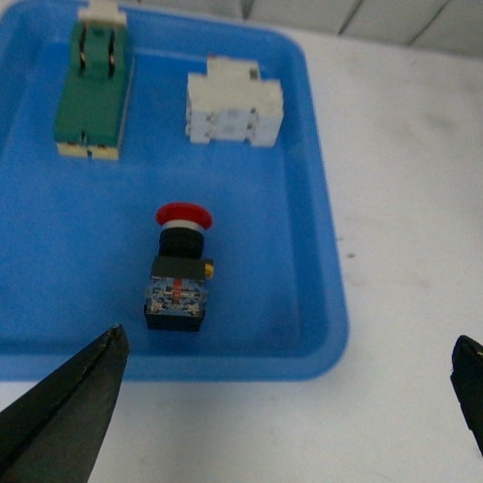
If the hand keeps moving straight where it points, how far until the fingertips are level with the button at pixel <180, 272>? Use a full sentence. Measured along the approach axis, the fingertips are short of the button at pixel <180, 272> by 0.123 m.
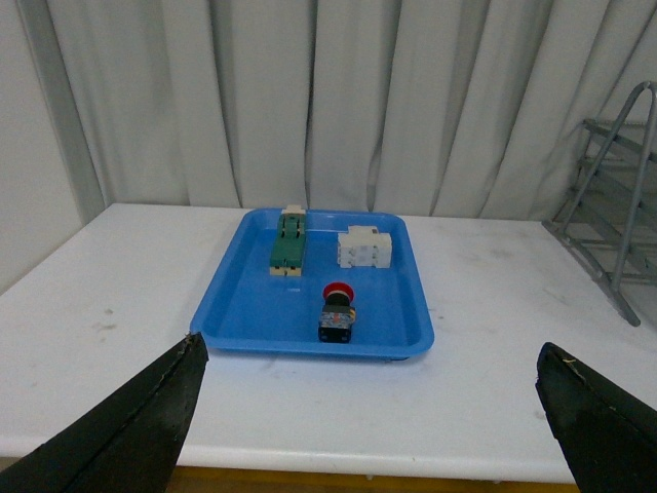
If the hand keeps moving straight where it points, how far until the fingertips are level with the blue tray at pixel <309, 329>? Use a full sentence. Measured along the approach axis, the fingertips are short of the blue tray at pixel <309, 329> by 0.300 m.
